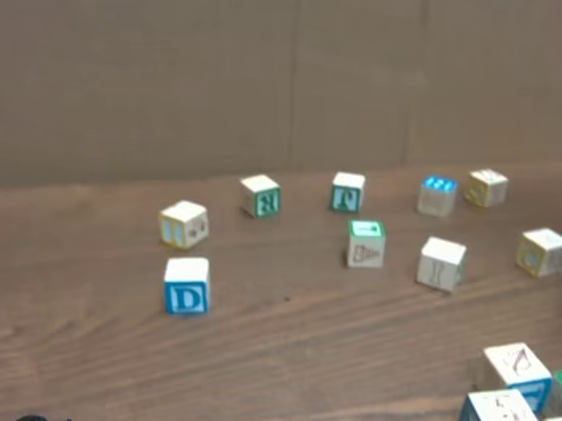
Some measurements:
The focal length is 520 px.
I need the width of the white-and-blue cube at [187, 271].
Answer:
3.1 cm
What is the depth value of the white-and-blue cube at [187, 271]?
Answer:
37.8 cm
